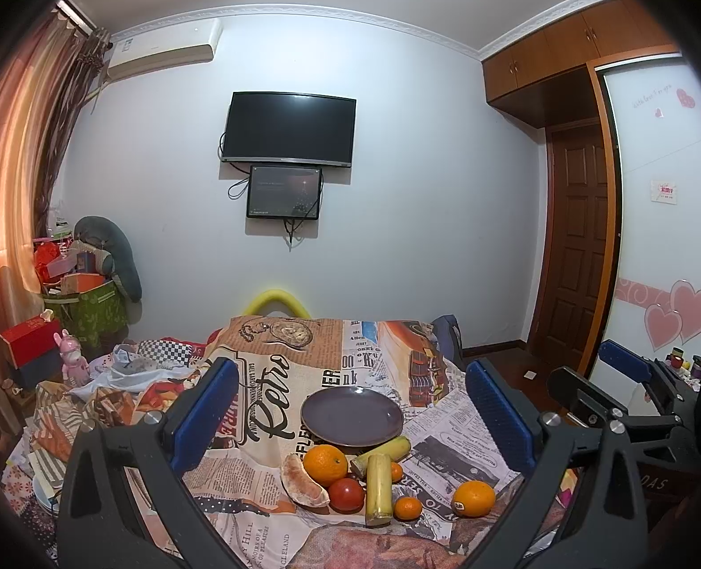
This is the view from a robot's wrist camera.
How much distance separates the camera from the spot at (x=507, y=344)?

It's roughly 2103 millimetres from the lens.

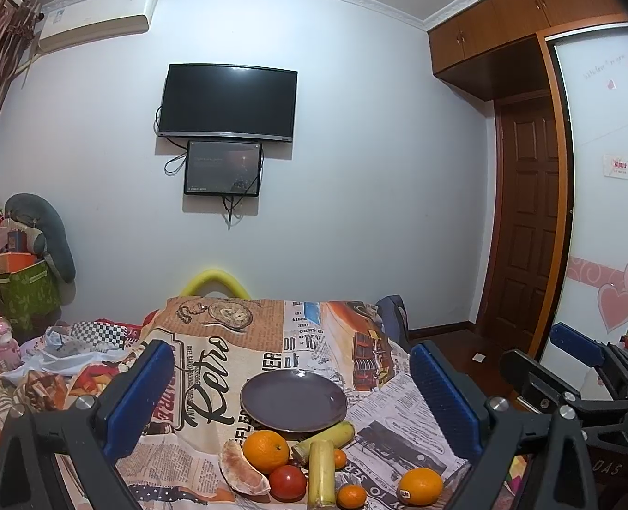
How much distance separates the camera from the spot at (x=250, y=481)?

It's roughly 260 millimetres from the lens.

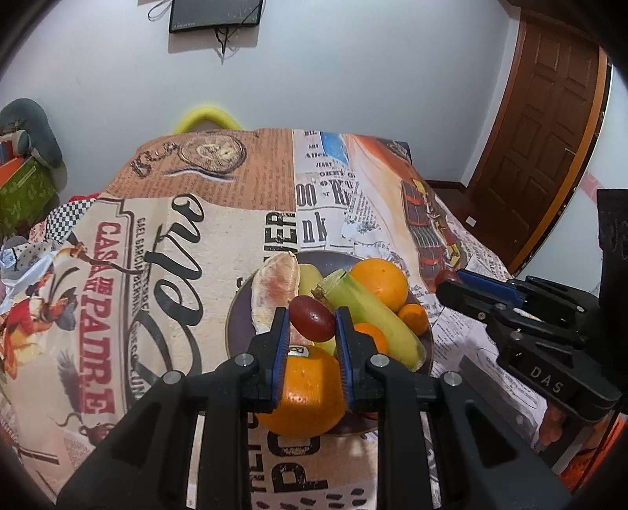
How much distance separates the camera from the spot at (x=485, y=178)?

It's roughly 1639 millimetres from the lens.

